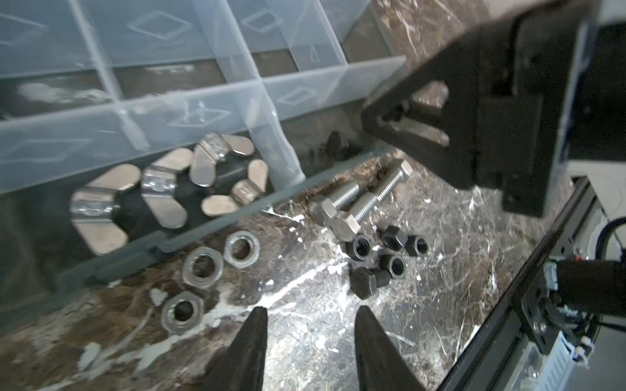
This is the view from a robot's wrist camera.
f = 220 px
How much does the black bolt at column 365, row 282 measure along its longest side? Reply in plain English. 1.2 inches or so.
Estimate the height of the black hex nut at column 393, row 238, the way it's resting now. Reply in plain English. It's 0.8 inches tall.
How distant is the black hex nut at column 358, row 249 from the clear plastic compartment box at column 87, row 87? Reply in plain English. Around 9.1 inches, point to point.
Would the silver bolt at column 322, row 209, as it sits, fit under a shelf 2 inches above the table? yep
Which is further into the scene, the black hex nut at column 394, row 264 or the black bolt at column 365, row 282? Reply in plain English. The black hex nut, by depth.
